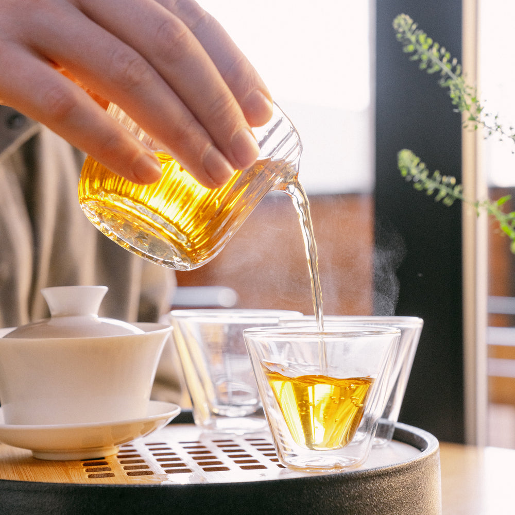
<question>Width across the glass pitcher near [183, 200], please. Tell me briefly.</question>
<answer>It's about 82 mm across.</answer>
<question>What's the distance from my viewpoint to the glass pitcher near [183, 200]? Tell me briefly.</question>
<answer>About 446 mm.</answer>
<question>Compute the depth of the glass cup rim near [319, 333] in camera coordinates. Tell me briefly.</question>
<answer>About 447 mm.</answer>
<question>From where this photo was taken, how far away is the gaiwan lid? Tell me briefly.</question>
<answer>Estimated at 490 mm.</answer>
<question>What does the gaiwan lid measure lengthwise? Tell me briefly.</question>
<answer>That's around 68 mm.</answer>
